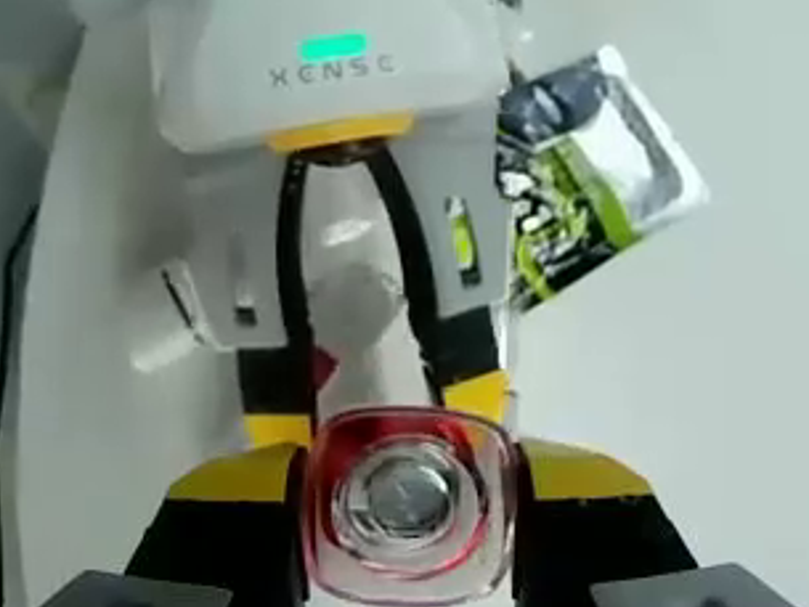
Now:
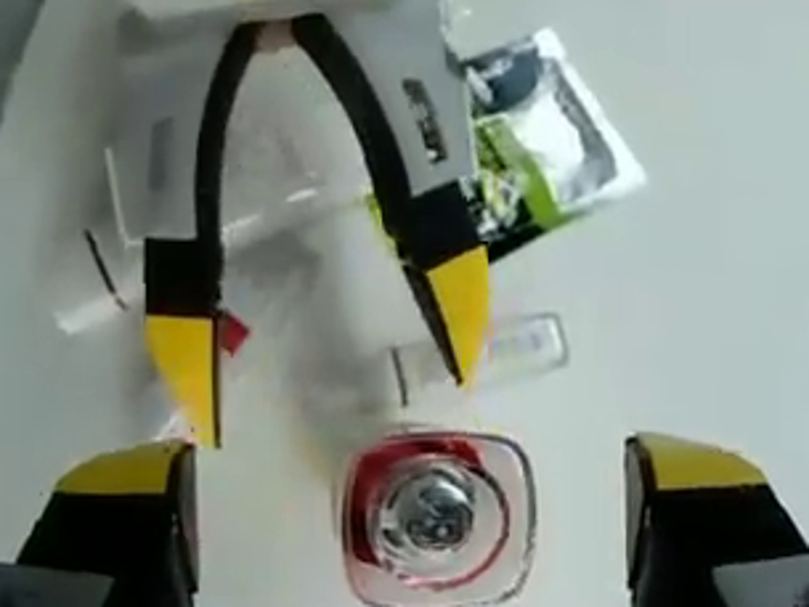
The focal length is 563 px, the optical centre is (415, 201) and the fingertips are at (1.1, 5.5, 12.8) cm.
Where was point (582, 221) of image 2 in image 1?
[651, 238]
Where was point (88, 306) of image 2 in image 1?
[164, 345]
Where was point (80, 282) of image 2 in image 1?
[154, 323]
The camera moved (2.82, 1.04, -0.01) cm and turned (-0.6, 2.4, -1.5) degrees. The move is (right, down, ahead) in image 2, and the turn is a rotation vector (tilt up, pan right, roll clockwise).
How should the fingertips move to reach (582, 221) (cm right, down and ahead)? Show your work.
In image 1: (651, 238)
Lens distortion: too large to triangulate
Depth by eye ≈ 31.2 cm
Right of the camera ≈ 9.5 cm
Down from the camera ≈ 1.1 cm
From the fingertips = (right, down, depth) − fingertips = (9.5, 1.1, 31.2) − (1.1, 5.5, 12.8) = (8.4, -4.4, 18.4) cm
If I closed now, would that point be between the fingertips? no
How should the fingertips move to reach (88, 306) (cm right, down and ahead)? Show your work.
In image 1: (164, 345)
Lens distortion: too large to triangulate
Depth by eye ≈ 22.5 cm
Right of the camera ≈ -15.1 cm
Down from the camera ≈ 4.8 cm
From the fingertips = (right, down, depth) − fingertips = (-15.1, 4.8, 22.5) − (1.1, 5.5, 12.8) = (-16.2, -0.7, 9.7) cm
If I closed now, would that point be between the fingertips? no
